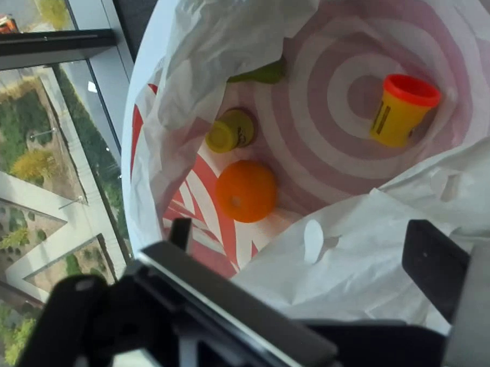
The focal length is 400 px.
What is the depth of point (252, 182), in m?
0.47
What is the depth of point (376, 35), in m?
0.39
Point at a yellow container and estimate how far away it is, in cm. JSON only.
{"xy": [388, 118], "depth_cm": 38.5}
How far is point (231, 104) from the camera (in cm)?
49.0
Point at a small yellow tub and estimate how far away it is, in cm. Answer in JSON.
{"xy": [232, 131], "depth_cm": 45.5}
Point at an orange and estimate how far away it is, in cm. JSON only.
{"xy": [247, 190], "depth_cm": 47.0}
